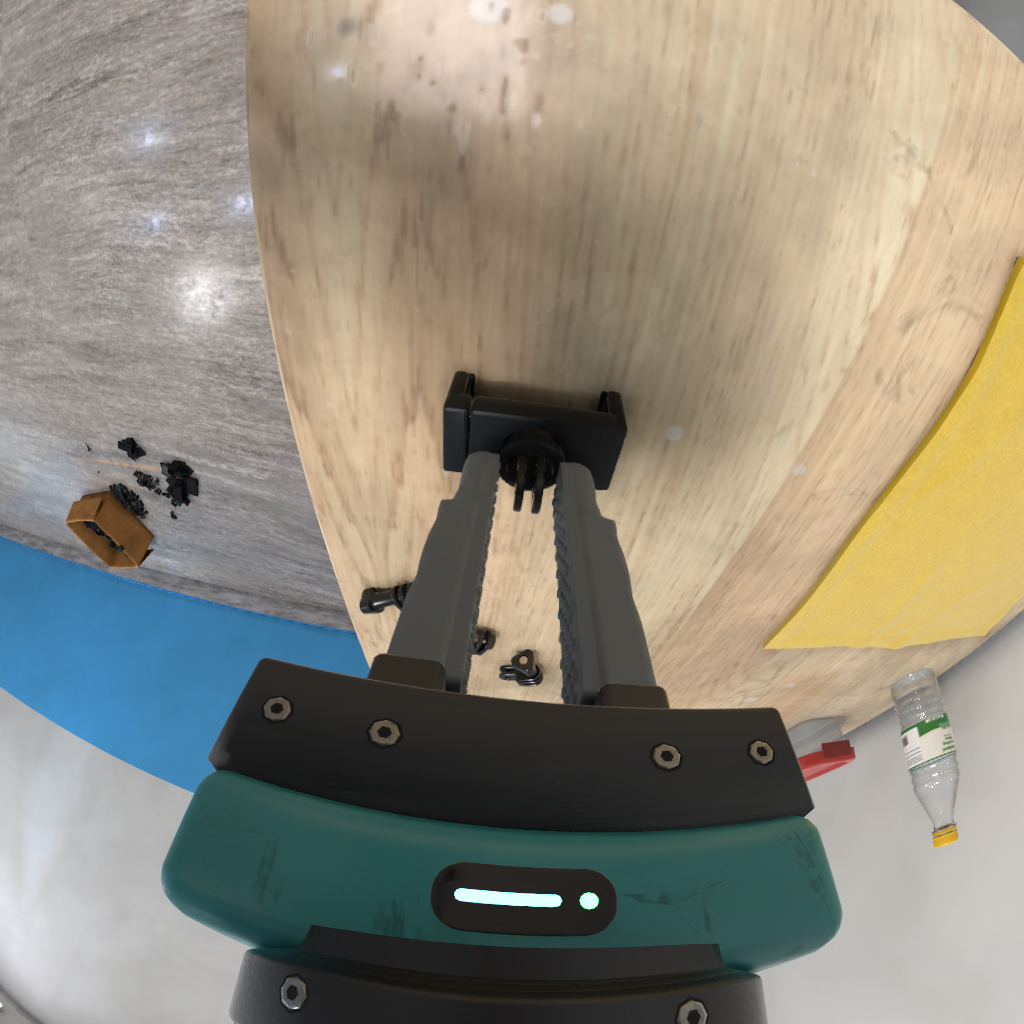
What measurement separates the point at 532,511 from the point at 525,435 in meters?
0.027

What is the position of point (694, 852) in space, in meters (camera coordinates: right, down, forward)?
(0.021, 0.039, 0.042)

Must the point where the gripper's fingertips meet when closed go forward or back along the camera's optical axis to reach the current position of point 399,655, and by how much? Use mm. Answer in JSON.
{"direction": "back", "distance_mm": 89}

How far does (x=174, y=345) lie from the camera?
1112 mm

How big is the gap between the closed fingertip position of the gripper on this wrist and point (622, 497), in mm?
78

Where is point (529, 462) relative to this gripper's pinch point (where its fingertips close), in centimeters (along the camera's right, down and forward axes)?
(0.1, -0.6, -0.3)

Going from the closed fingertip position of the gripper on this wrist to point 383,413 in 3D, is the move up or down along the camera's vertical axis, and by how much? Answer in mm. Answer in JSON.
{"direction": "up", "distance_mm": 32}

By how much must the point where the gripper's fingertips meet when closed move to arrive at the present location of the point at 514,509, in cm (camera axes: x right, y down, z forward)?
(-0.5, 1.1, -0.8)

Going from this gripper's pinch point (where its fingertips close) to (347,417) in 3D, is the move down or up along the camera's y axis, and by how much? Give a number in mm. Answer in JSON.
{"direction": "up", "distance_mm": 31}

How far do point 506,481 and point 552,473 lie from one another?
0.060 feet

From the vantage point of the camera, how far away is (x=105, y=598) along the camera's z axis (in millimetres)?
1944

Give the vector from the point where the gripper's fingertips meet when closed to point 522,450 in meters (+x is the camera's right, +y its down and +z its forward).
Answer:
(-0.002, -0.010, -0.004)

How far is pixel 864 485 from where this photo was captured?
20.5cm

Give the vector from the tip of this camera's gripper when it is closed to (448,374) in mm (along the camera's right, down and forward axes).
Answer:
(-31, -44, 17)

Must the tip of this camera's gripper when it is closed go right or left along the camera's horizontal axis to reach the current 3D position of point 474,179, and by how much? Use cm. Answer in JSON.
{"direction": "left", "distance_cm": 1.8}

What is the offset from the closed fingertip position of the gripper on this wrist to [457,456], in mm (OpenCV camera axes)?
(-26, -10, 13)

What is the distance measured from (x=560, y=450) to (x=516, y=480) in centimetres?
2.1

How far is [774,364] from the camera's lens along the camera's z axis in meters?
0.165

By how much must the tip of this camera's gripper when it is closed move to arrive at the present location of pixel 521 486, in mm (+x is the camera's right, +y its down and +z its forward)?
(-2, 3, -13)

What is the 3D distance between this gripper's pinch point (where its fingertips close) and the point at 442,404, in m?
0.056
